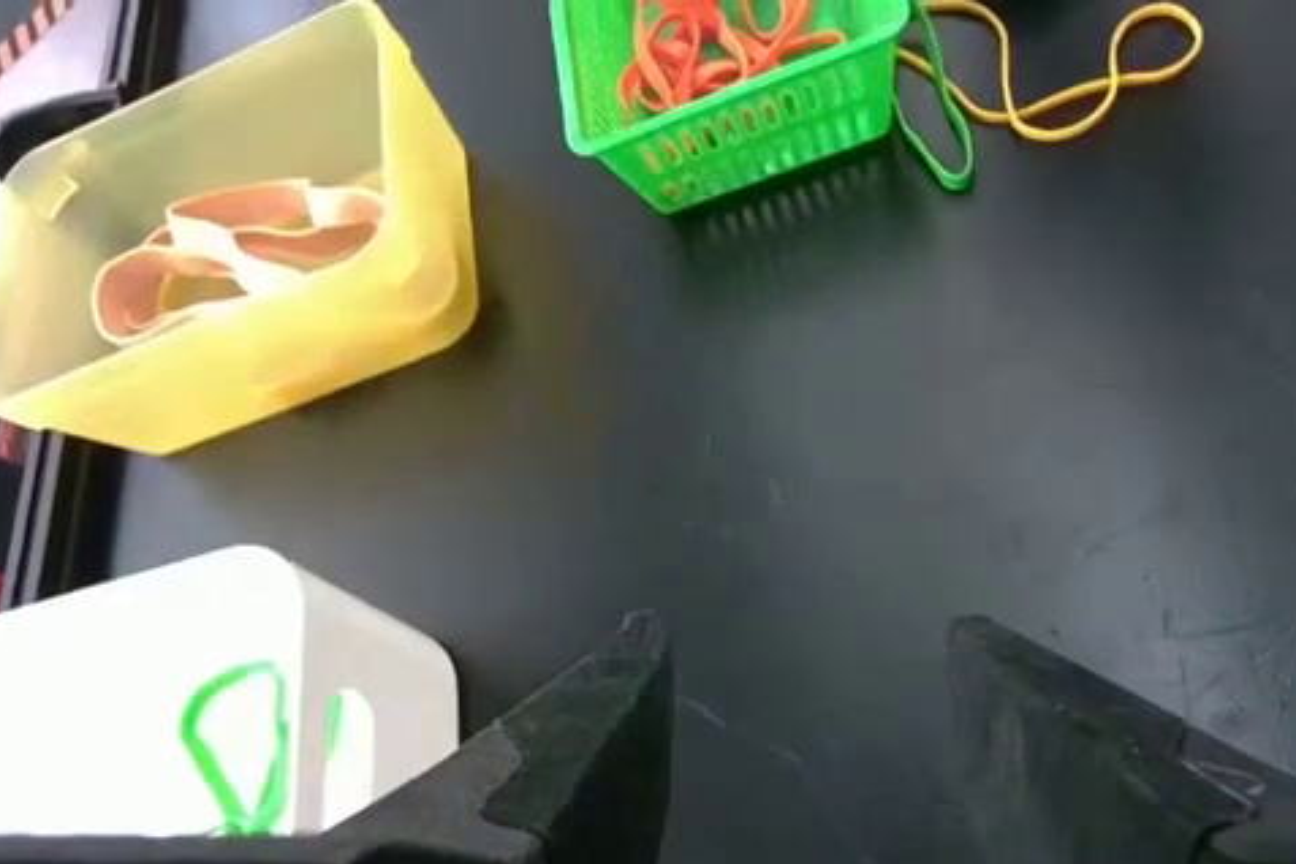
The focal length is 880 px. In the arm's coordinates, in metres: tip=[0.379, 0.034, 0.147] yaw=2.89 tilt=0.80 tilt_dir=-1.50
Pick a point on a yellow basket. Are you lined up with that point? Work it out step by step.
Yellow basket: at (319, 110)
Spot straight below the gripper: (943, 771)
Gap right in the picture ≈ -0.224 m
Gap up in the picture ≈ 0.266 m
Picture right, in the arm's axes = (cos(yaw), sin(yaw)) = (cos(2.89), sin(2.89)) = (-0.969, 0.249)
Picture up, in the arm's axes = (-sin(yaw), cos(yaw)) = (-0.249, -0.969)
Move = gap right × picture right + gap up × picture up = -0.224 × (-0.969, 0.249) + 0.266 × (-0.249, -0.969) = (0.151, -0.314) m
Target = tip + move = (0.379, 0.034) + (0.151, -0.314) = (0.530, -0.280) m
Distance to move = √(0.151² + (-0.314)²) = 0.348 m
Lined up (within 0.02 m)? 0.348 ≥ 0.02, so no
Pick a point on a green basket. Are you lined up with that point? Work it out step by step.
Green basket: at (808, 110)
Spot straight below the gripper: (943, 771)
Gap right in the picture ≈ -0.020 m
Gap up in the picture ≈ 0.207 m
Picture right, in the arm's axes = (cos(yaw), sin(yaw)) = (cos(2.89), sin(2.89)) = (-0.969, 0.249)
Picture up, in the arm's axes = (-sin(yaw), cos(yaw)) = (-0.249, -0.969)
Move = gap right × picture right + gap up × picture up = -0.020 × (-0.969, 0.249) + 0.207 × (-0.249, -0.969) = (-0.032, -0.206) m
Target = tip + move = (0.379, 0.034) + (-0.032, -0.206) = (0.347, -0.172) m
Distance to move = √((-0.032)² + (-0.206)²) = 0.208 m
Lined up (within 0.02 m)? 0.208 ≥ 0.02, so no
